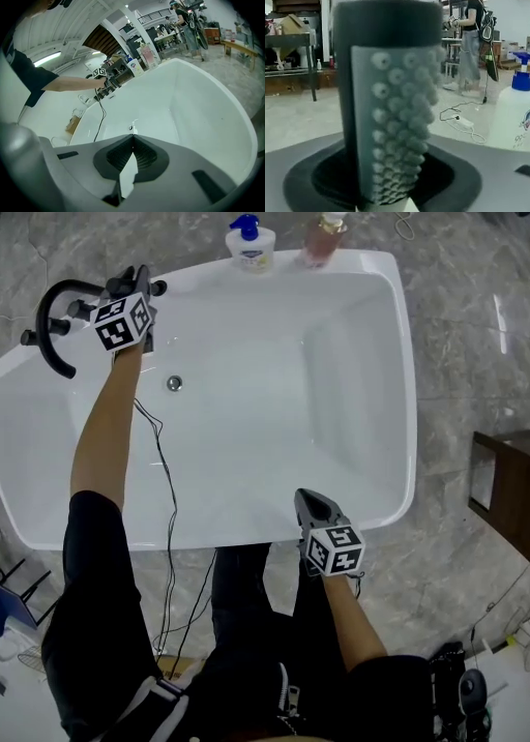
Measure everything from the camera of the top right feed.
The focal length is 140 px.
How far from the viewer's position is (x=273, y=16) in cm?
172.1

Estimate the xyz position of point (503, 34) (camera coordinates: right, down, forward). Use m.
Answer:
(4.053, -2.306, 4.318)

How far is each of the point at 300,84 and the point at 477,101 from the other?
2.478 m

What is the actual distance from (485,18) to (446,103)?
44.58 inches

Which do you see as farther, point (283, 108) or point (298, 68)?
point (298, 68)

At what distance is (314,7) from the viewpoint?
2.646 metres

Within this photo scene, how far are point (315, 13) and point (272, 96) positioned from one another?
1873 mm

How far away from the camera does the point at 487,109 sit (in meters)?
1.583

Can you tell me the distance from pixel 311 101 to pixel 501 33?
6.224 meters

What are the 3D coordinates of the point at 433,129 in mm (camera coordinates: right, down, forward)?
(317, 215, 1315)

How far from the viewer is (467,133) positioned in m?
1.231

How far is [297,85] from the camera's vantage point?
6.006 feet

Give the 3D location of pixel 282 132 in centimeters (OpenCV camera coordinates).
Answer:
(-96.3, 29.3, 104.5)

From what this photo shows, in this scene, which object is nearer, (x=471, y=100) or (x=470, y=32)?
(x=470, y=32)

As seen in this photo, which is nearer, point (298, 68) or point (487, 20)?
point (487, 20)

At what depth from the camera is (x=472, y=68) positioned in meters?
1.695

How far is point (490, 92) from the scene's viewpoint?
80.08 inches

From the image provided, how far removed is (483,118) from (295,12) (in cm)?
439.3

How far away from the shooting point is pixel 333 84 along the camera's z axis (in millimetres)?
2053

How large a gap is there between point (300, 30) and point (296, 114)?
3.881 feet

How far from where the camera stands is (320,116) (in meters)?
1.355
